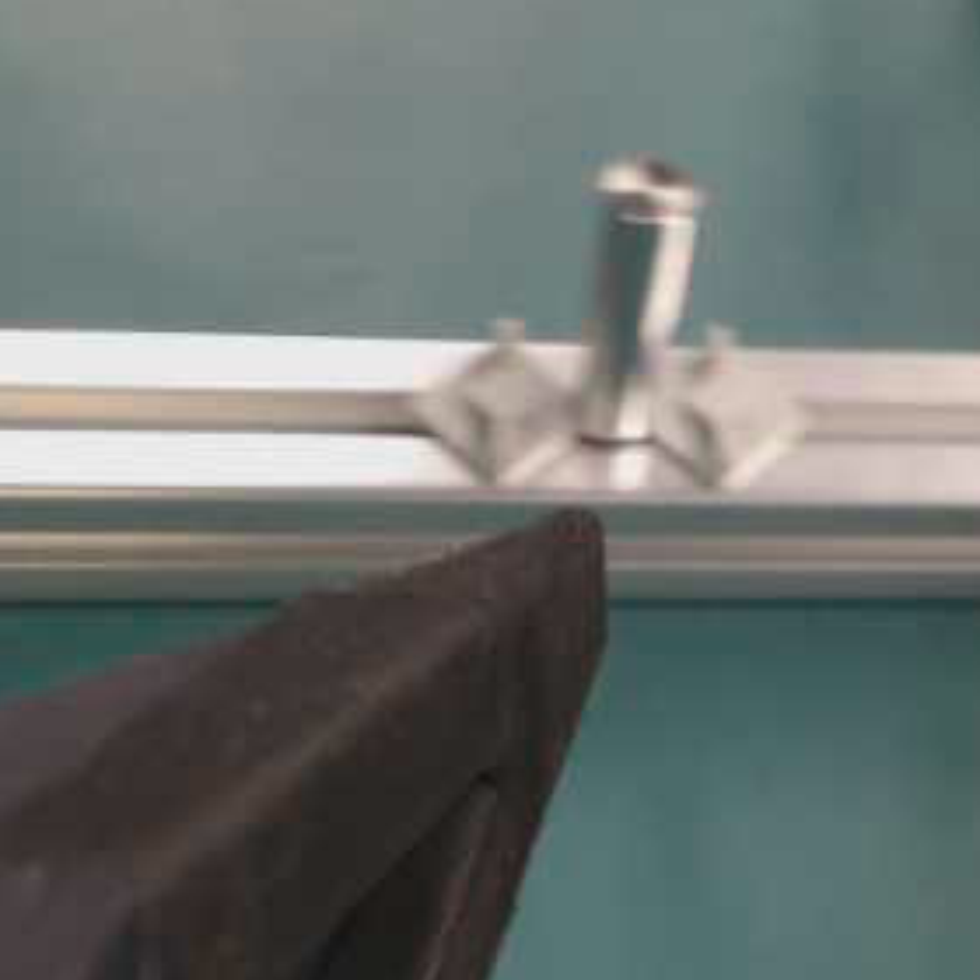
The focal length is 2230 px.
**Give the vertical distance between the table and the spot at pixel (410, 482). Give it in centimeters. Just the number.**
3

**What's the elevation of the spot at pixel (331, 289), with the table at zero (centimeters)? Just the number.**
0

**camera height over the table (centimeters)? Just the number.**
31

